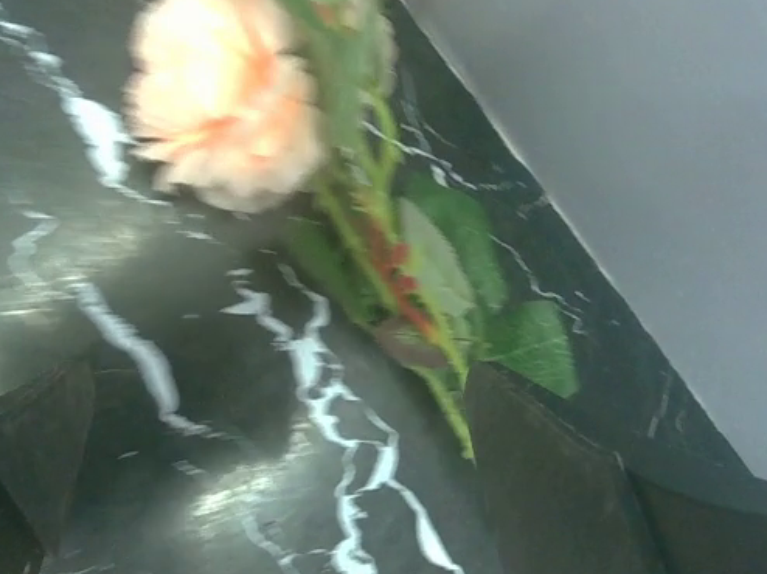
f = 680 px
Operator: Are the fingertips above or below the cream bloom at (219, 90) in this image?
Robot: Below
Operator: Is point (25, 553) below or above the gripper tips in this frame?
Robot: Below
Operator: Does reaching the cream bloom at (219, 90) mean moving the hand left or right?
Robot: left
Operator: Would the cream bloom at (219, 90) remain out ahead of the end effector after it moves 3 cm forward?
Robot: Yes
